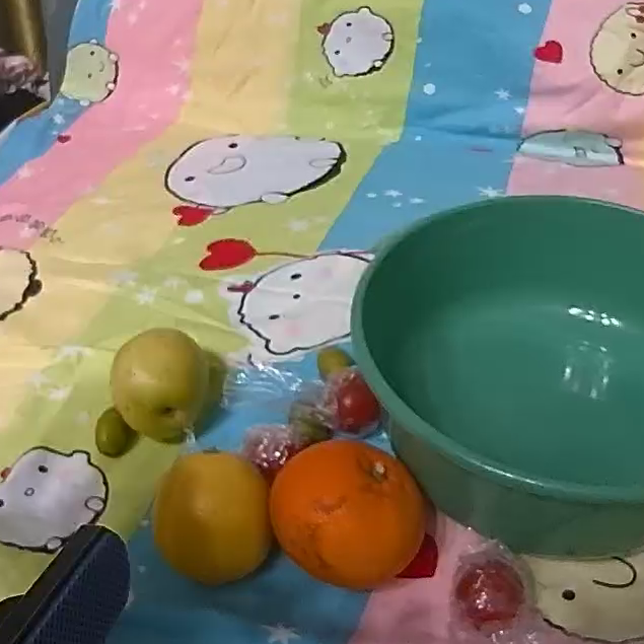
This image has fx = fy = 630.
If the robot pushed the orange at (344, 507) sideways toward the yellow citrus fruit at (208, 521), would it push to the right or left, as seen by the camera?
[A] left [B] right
A
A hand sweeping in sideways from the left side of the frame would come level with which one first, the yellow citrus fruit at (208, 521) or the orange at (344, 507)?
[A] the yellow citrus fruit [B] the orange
A
